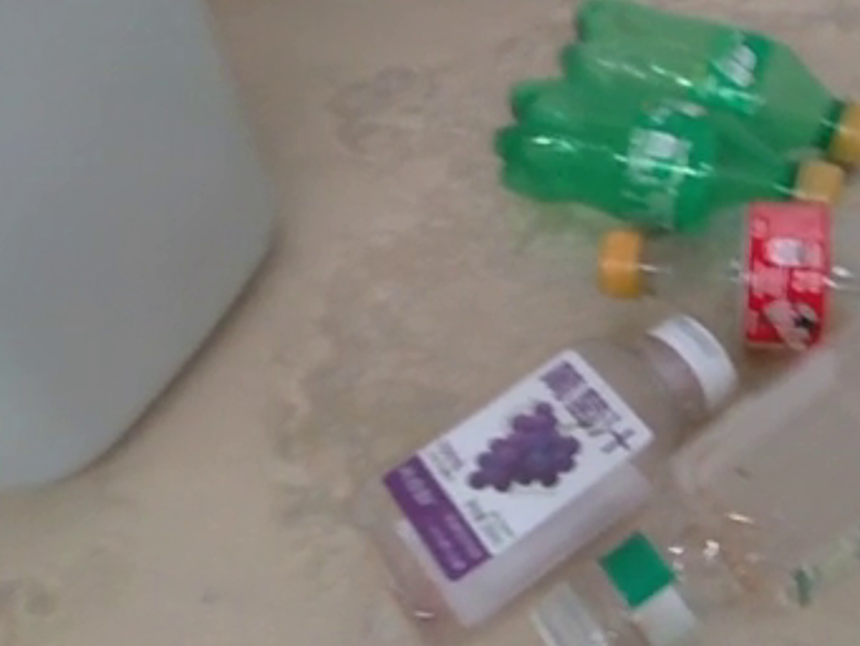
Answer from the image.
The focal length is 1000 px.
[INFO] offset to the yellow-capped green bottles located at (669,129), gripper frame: 9.0 cm to the right; 10.1 cm down; 34.9 cm forward
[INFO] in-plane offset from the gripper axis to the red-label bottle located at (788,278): 12.5 cm to the right; 13.1 cm down
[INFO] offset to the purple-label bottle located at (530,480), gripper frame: 2.3 cm to the right; 18.6 cm down; 21.4 cm forward
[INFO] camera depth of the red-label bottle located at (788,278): 39.2 cm
